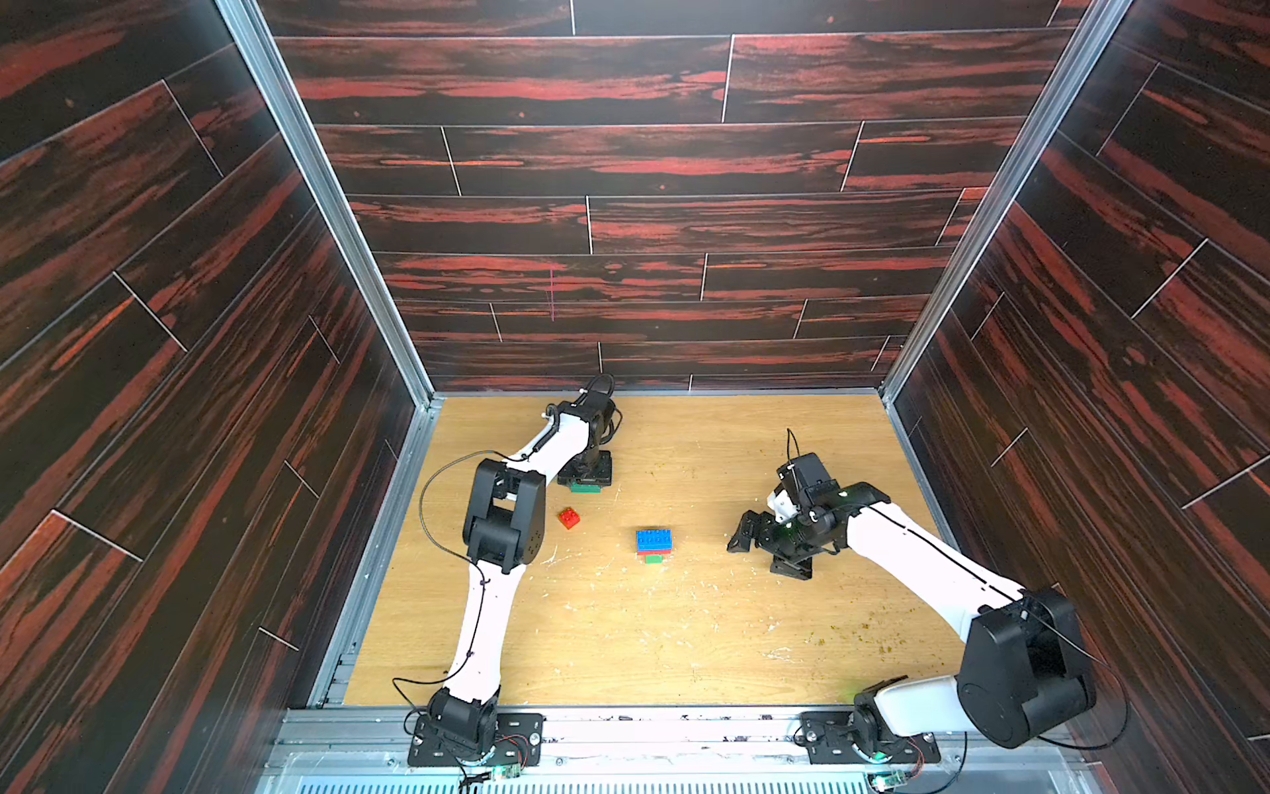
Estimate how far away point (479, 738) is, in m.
0.664
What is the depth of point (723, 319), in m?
1.075
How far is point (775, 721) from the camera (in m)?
0.788
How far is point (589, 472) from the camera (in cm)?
93.9
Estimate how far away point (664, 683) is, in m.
0.808
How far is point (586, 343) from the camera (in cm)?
112.6
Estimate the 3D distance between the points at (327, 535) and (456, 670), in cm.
41.8
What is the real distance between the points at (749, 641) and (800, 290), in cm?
70.1
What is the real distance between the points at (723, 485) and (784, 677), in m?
0.393
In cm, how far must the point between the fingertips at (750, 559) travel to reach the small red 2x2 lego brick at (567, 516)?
37.0
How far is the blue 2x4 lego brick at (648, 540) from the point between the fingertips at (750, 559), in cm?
18.3
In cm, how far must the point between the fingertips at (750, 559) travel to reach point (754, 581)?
9.3
